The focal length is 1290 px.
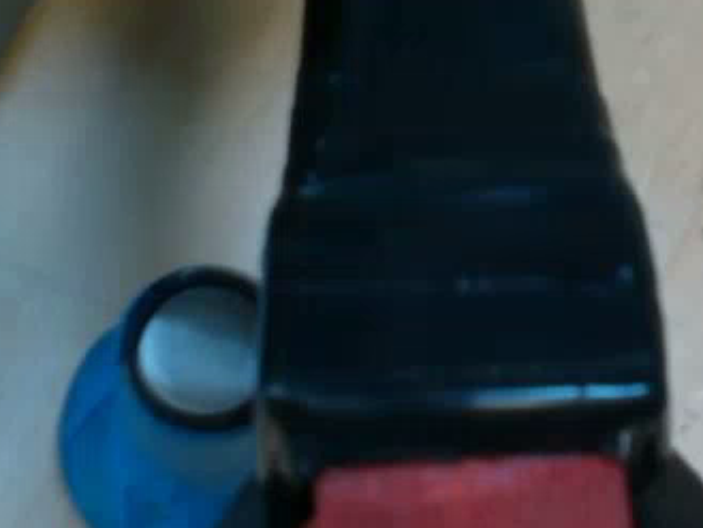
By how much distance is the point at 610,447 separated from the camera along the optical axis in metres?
0.080

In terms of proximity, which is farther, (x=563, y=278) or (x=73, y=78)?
(x=73, y=78)

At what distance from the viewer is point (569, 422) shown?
78 millimetres

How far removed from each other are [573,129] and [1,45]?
17.4 cm

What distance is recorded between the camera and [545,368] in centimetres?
7.9

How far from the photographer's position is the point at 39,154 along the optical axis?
0.254 metres

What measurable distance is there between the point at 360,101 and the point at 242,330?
90 millimetres

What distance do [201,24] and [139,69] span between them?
0.016 meters

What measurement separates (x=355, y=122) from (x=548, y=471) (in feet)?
0.089

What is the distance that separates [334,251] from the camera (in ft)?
0.271

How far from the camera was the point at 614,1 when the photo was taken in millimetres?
281

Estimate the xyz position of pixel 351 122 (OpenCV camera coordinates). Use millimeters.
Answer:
(0, -10, 89)

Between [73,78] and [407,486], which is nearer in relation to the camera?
[407,486]

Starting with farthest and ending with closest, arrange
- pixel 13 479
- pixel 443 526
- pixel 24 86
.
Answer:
pixel 24 86
pixel 13 479
pixel 443 526

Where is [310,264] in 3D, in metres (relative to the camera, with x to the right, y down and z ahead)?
(-0.003, 0.000, 0.082)

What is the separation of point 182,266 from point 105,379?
1.37 inches

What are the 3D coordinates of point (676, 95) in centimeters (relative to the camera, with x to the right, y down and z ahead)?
(7.0, -3.6, 27.5)

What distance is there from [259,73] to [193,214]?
1.33 inches

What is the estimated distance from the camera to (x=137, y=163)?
256mm

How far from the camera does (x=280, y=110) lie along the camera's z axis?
263mm

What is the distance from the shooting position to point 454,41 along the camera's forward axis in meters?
0.093

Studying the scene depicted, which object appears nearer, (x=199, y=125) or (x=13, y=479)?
(x=13, y=479)

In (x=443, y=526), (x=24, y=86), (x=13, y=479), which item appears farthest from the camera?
(x=24, y=86)
